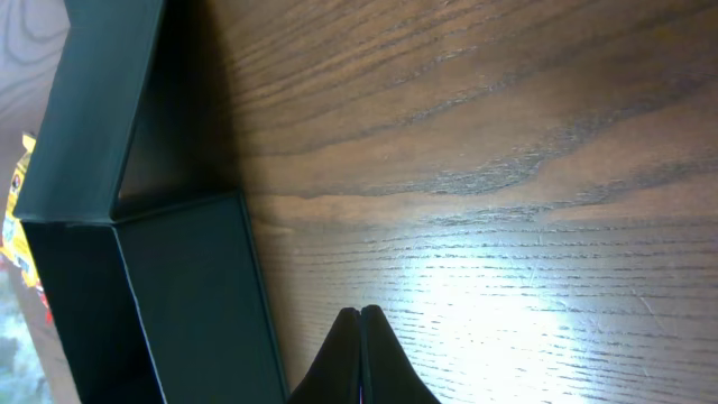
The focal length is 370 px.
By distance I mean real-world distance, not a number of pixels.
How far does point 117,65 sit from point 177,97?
0.047m

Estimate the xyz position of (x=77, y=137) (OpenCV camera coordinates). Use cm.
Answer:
(-18.2, -4.1, 23.6)

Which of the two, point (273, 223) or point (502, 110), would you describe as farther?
point (273, 223)

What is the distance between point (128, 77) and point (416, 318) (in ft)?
0.679

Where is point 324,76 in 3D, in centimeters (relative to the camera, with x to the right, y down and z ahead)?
(-1.6, -6.2, 18.4)

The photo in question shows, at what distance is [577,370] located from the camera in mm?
146

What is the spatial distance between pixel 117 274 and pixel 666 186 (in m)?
0.410

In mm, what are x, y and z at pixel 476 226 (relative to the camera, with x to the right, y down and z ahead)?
(52, 11, 157)

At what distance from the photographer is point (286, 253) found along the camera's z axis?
233 mm

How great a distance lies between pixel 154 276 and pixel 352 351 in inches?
6.70

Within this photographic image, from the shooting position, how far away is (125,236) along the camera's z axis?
188 millimetres

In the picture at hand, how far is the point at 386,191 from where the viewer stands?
0.588 ft

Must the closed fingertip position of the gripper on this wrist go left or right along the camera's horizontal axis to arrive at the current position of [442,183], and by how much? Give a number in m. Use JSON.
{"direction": "right", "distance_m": 0.039}

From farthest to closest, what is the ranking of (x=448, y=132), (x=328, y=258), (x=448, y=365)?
(x=328, y=258) → (x=448, y=365) → (x=448, y=132)

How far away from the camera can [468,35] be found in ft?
0.460

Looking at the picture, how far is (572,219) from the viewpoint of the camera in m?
0.134

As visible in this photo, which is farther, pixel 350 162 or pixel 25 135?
pixel 25 135

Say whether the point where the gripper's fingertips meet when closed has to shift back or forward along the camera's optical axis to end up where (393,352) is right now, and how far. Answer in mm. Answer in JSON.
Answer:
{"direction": "back", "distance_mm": 28}

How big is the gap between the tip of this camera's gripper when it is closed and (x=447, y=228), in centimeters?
8.4

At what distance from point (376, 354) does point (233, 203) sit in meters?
0.192

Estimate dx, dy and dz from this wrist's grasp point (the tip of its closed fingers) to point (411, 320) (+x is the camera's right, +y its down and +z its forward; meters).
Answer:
(0.029, 0.028, 0.094)

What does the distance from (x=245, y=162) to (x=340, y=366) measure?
0.635 ft

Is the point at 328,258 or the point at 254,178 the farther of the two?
the point at 254,178

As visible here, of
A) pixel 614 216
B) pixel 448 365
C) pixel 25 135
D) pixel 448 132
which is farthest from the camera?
pixel 25 135

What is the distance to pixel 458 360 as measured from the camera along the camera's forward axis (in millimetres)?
178

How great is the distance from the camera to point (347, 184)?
0.192 m

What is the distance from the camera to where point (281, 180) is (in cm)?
22.1
